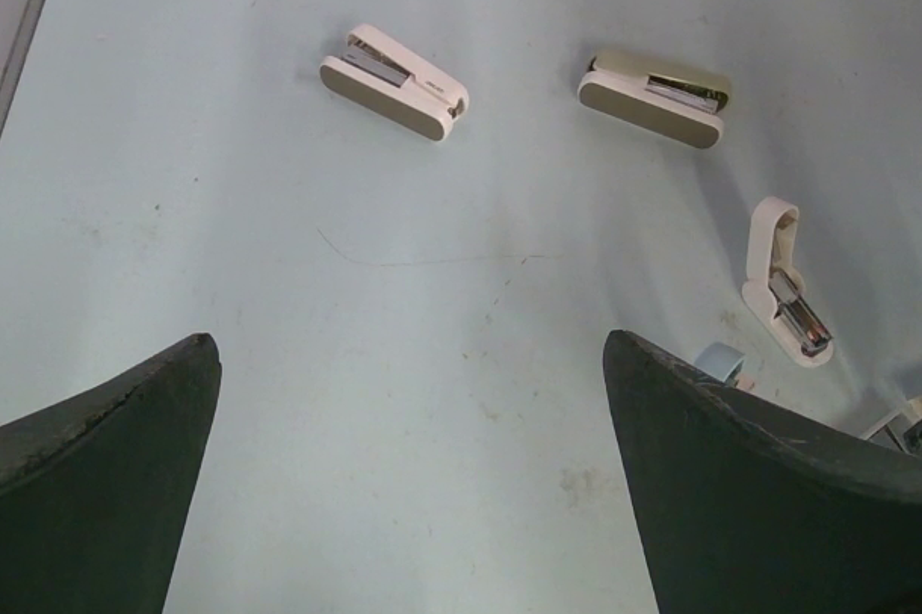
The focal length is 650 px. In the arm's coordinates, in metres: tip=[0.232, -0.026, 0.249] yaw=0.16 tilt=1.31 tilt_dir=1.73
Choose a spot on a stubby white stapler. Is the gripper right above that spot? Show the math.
Stubby white stapler: at (378, 74)
Where the gripper would land: (408, 474)
Offset right in the image ≈ -0.024 m
Offset up in the image ≈ 0.268 m
Image right, in the arm's axes = (cos(yaw), sin(yaw)) = (cos(0.16), sin(0.16)) = (0.987, 0.159)
Image up, in the arm's axes = (-sin(yaw), cos(yaw)) = (-0.159, 0.987)
Move = offset right · image right + offset up · image up = -0.024 · (0.987, 0.159) + 0.268 · (-0.159, 0.987) = (-0.066, 0.261) m
Goal = tip + move = (0.232, -0.026) + (-0.066, 0.261) = (0.166, 0.235) m
Distance to move = √((-0.066)² + 0.261²) = 0.269 m
Lined up (within 0.02 m)? 0.269 ≥ 0.02, so no
